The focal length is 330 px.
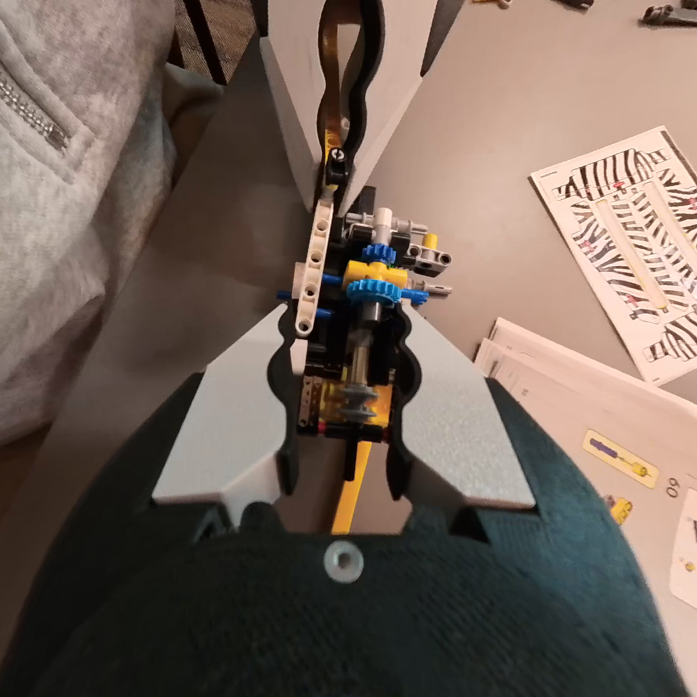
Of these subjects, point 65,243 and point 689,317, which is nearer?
point 65,243

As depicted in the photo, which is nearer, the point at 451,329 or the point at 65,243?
the point at 65,243

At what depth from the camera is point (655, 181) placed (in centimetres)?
20.9

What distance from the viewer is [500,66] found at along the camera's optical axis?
0.22 m

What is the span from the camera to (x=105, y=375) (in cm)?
17.4

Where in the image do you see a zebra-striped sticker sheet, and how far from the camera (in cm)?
[649, 247], 20.3 cm

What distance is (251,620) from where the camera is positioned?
0.149 ft

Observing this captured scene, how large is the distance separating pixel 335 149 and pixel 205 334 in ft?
0.38

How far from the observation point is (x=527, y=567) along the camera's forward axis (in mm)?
55

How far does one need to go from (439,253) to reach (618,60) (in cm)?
21.9

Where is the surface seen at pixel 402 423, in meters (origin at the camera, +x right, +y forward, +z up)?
(0.013, 0.078, -0.018)

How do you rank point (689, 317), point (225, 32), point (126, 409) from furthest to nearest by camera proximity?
1. point (225, 32)
2. point (689, 317)
3. point (126, 409)

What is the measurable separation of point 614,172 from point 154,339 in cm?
30.0

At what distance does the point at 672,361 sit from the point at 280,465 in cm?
23.5

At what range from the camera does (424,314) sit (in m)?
0.19

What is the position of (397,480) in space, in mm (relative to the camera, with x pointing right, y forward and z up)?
(11, 79, -31)

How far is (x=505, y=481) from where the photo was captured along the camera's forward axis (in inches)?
2.63

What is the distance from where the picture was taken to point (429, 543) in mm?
54
